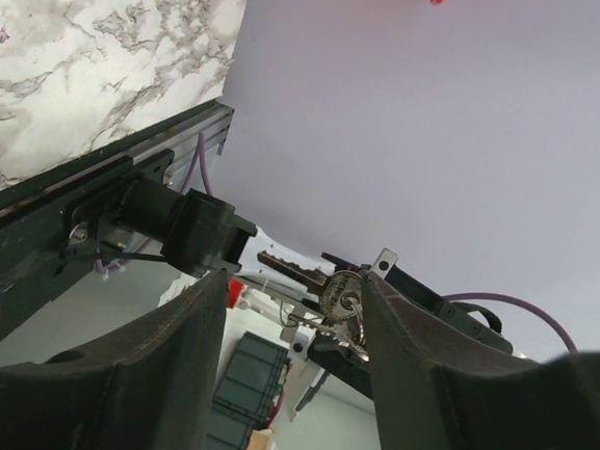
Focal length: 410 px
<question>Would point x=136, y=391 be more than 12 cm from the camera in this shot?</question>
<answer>nope</answer>
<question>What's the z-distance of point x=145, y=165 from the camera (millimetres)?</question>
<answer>about 484 mm</answer>
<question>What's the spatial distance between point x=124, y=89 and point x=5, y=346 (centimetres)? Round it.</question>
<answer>about 26 cm</answer>
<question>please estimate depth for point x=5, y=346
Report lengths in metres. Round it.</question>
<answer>about 0.38 m</answer>
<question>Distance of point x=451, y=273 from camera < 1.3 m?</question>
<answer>yep</answer>
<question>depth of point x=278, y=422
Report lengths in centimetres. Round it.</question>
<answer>about 241 cm</answer>
